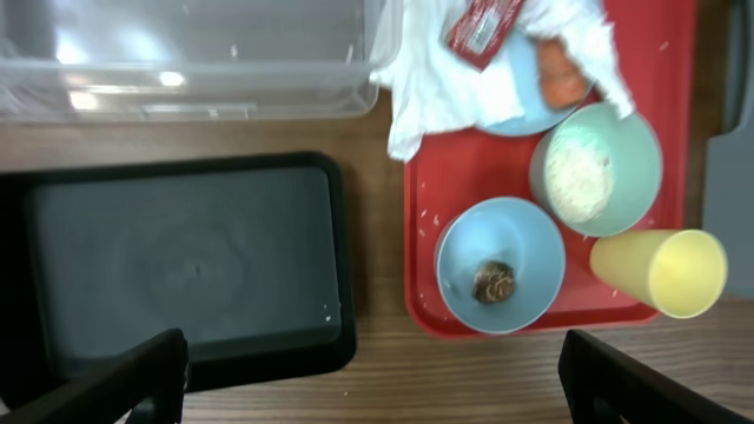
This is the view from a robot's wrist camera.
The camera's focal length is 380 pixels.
Question: To tow the cup further from the centre of the photo, which side of it should the rope be tied to, right or left?
A) left
B) right
Answer: B) right

Question: Using clock directions with 12 straight ahead, is the cup nearer 9 o'clock or 3 o'clock for someone behind the camera facing the same way?
A) 3 o'clock
B) 9 o'clock
Answer: A) 3 o'clock

